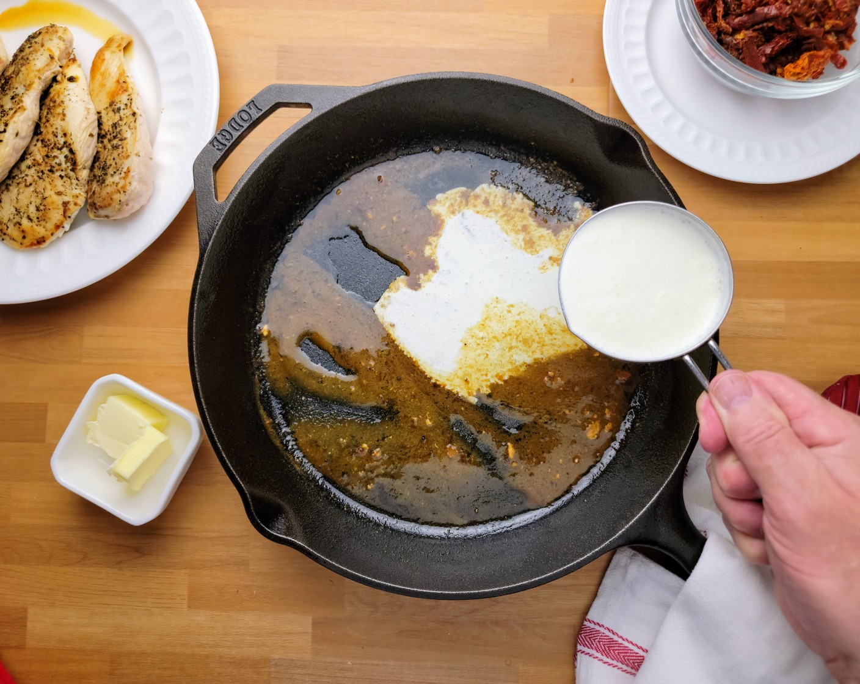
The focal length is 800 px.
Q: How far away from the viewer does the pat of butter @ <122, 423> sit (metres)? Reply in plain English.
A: I'd say 0.462 metres.
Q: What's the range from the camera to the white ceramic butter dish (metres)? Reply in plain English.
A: 0.479 metres from the camera.
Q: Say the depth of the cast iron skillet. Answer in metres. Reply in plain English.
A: 0.498 metres or so.
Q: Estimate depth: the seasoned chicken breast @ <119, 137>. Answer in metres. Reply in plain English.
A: It's roughly 0.480 metres from the lens.
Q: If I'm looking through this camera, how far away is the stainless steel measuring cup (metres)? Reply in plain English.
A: Maybe 0.435 metres.
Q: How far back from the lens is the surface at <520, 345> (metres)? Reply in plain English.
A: 0.488 metres or so.
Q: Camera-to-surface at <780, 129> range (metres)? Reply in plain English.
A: The depth is 0.473 metres.
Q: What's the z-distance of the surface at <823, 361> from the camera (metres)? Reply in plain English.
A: Roughly 0.486 metres from the viewpoint.
